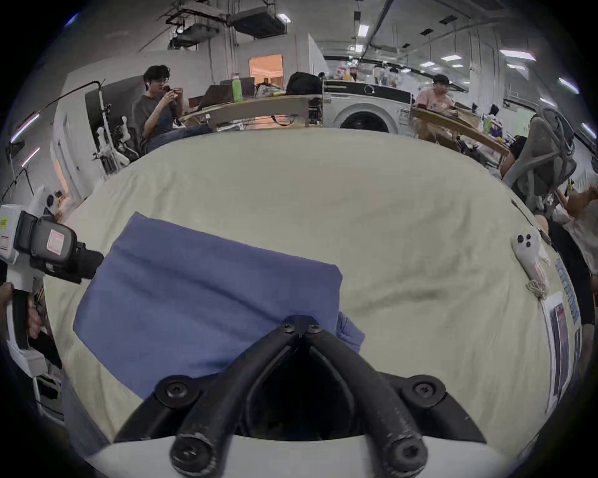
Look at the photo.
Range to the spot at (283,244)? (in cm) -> ~18.8 centimetres.
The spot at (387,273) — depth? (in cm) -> ~15.6 centimetres.
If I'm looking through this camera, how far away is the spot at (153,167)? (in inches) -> ~19.1 inches.
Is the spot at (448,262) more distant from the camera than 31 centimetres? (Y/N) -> N.
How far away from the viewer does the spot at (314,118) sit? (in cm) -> ~106.0 centimetres.
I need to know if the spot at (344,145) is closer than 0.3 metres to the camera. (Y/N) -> N.
